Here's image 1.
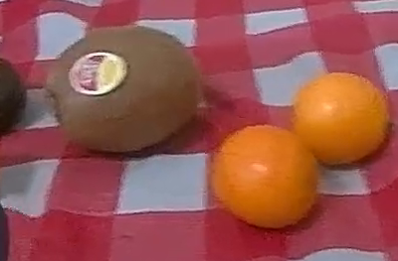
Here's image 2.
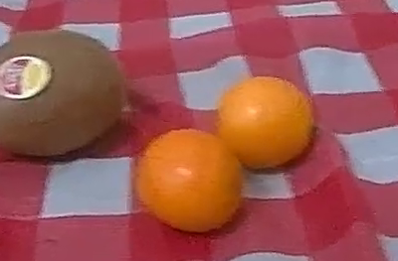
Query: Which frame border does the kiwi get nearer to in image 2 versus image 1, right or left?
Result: left
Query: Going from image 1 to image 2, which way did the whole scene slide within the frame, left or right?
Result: left
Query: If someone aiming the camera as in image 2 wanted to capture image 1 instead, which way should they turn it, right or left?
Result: left
